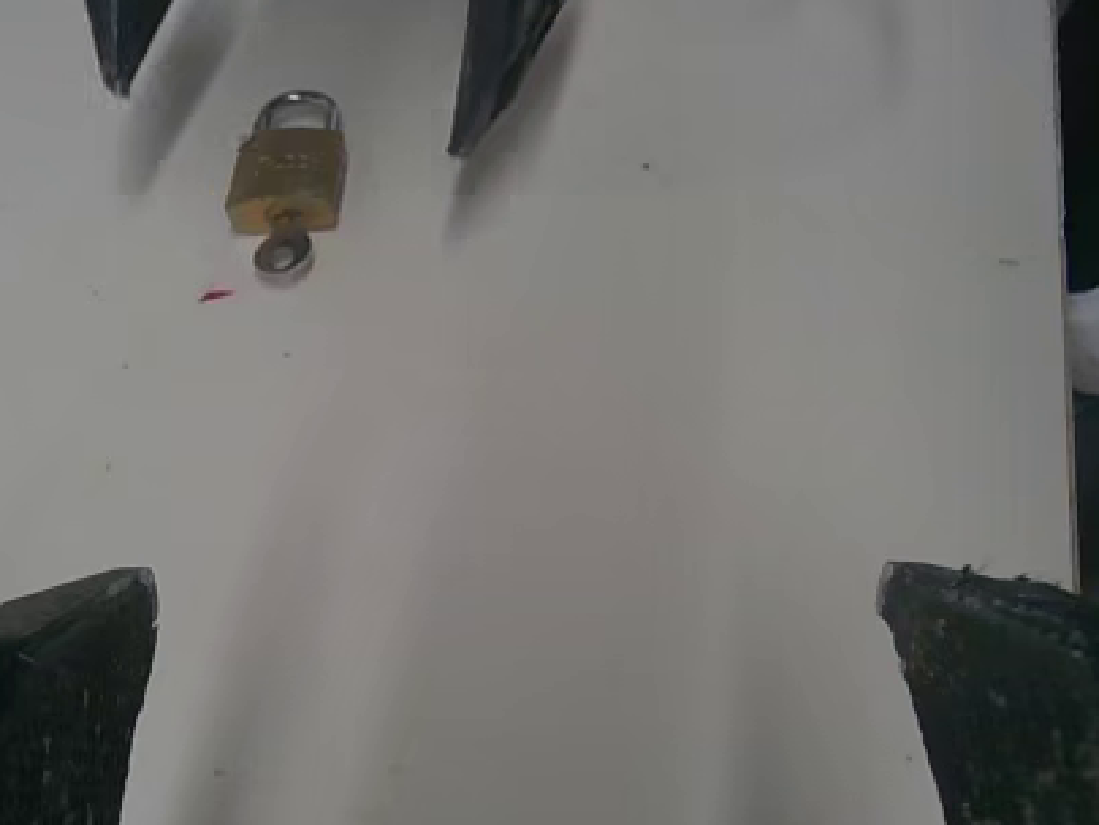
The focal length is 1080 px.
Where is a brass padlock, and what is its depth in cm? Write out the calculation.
Position in the image: (288, 175)
Edges: (233, 174), (343, 192)
Size in pixels = √((343 − 233)² + (192 − 174)²) = 111 px
Real size ≈ 2.4 cm
Distance = focal length × real size ÷ size in pixels = 1080 × 2.4 ÷ 111 = 23.4 cm
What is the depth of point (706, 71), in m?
0.232
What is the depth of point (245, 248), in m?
0.218
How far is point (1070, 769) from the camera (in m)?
0.073
